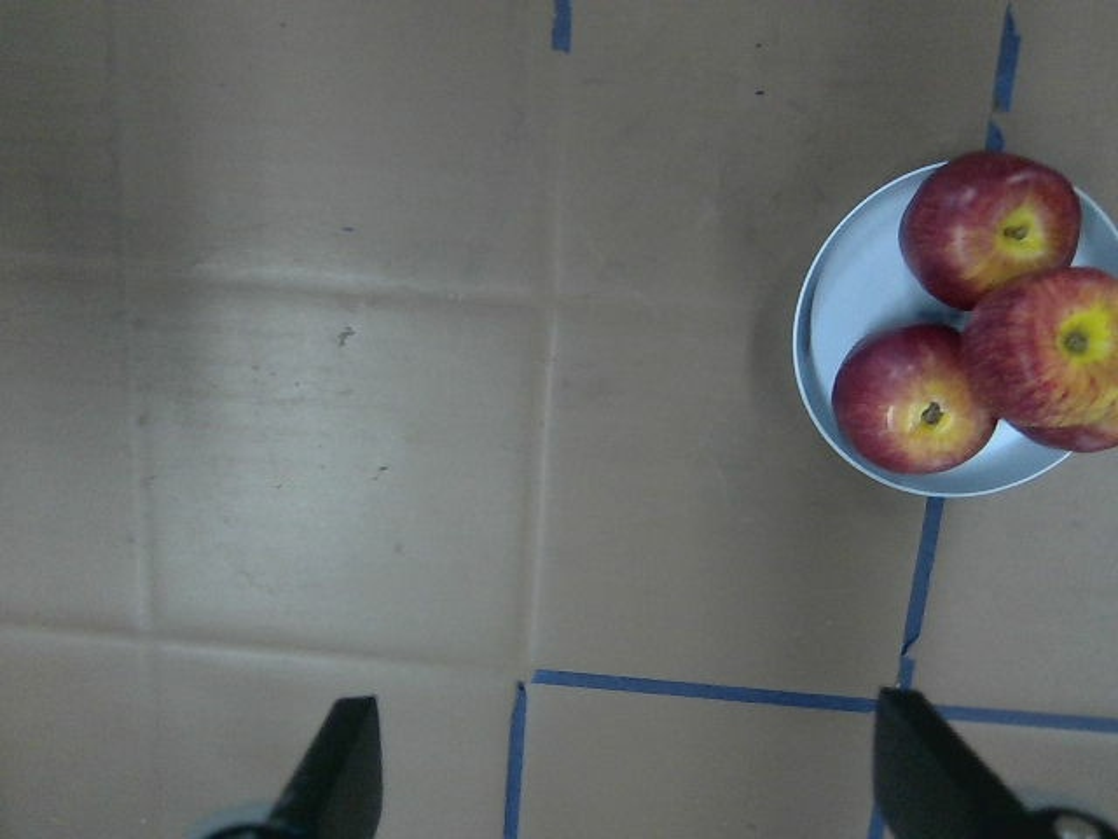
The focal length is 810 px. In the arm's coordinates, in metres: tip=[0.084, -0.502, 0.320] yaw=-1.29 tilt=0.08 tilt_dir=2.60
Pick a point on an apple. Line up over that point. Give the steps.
Apple: pixel (996, 217)
Going straight down, the gripper lands at: (619, 436)
Error right in the picture: about 0.175 m
Error up in the picture: about 0.115 m
Picture right, in the arm's axes = (cos(yaw), sin(yaw)) = (cos(-1.29), sin(-1.29)) = (0.277, -0.961)
Picture up, in the arm's axes = (-sin(yaw), cos(yaw)) = (0.961, 0.277)
Move = error right * picture right + error up * picture up = 0.175 * (0.277, -0.961) + 0.115 * (0.961, 0.277) = (0.159, -0.136) m
New position = tip + move = (0.084, -0.502) + (0.159, -0.136) = (0.243, -0.638) m
Distance to move = sqrt(0.159^2 + (-0.136)^2) = 0.209 m
Lined up before moving (within 0.02 m)? 0.209 >= 0.02, so no
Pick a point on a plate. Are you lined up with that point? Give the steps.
Plate: pixel (860, 292)
Going straight down, the gripper lands at: (619, 436)
Error right in the picture: about 0.134 m
Error up in the picture: about 0.081 m
Picture right, in the arm's axes = (cos(yaw), sin(yaw)) = (cos(-1.29), sin(-1.29)) = (0.277, -0.961)
Picture up, in the arm's axes = (-sin(yaw), cos(yaw)) = (0.961, 0.277)
Move = error right * picture right + error up * picture up = 0.134 * (0.277, -0.961) + 0.081 * (0.961, 0.277) = (0.115, -0.106) m
New position = tip + move = (0.084, -0.502) + (0.115, -0.106) = (0.199, -0.608) m
Distance to move = sqrt(0.115^2 + (-0.106)^2) = 0.156 m
Lined up (within 0.02 m)? 0.156 >= 0.02, so no
